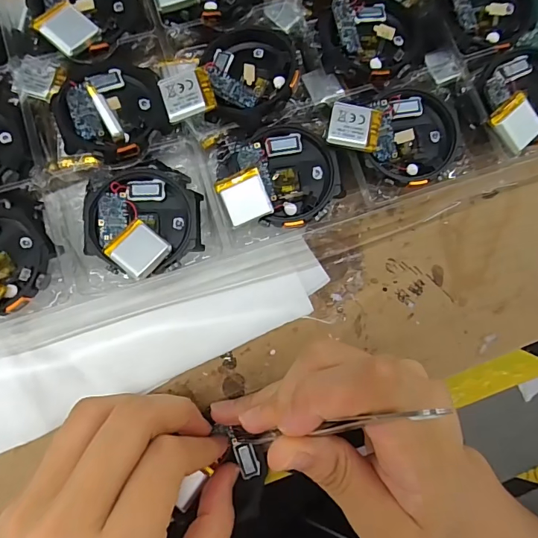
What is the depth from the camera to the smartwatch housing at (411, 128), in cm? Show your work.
Edges: (364, 157), (459, 156)
Real size across the view ≈ 4.8 cm
Size in pixels = sqrt((459 - 364)^2 + (157 - 156)^2) = 95 px
Focal length ≈ 420 px
Distance = focal length * real size / size in pixels = 420 * 4.8 / 95 = 21.2 cm
